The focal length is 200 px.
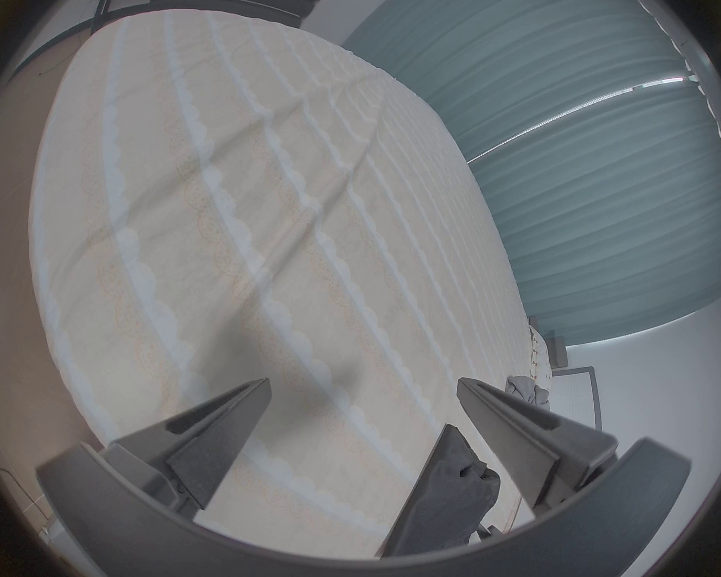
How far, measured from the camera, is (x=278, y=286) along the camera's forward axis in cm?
15.2

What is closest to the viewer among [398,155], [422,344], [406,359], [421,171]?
[406,359]

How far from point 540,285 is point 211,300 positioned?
73.30 inches

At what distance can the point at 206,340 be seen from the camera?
11.0 centimetres

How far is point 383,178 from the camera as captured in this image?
0.287m

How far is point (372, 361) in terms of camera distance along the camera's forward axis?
0.650ft

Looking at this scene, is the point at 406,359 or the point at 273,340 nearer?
the point at 273,340

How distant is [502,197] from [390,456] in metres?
1.606

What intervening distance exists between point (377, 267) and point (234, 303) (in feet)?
0.506

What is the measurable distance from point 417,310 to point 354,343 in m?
0.116

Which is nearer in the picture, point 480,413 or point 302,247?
point 480,413

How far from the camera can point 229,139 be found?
5.40 inches

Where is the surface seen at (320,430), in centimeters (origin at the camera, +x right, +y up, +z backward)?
(-3.3, -11.7, -14.6)

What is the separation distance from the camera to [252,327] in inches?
5.23

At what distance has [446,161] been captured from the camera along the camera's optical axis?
23.77 inches

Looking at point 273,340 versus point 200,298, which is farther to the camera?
point 273,340

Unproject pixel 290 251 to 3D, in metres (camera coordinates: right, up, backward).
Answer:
(-0.059, 0.032, -0.165)

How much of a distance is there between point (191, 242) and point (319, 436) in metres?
0.176

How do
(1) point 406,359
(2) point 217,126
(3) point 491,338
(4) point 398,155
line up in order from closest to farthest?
(2) point 217,126 → (1) point 406,359 → (4) point 398,155 → (3) point 491,338

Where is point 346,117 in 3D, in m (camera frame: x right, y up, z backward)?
(-0.023, 0.270, -0.261)

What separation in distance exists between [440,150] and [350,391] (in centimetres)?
76.9

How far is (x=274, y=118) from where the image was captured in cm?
17.3

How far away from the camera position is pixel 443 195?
18.19 inches
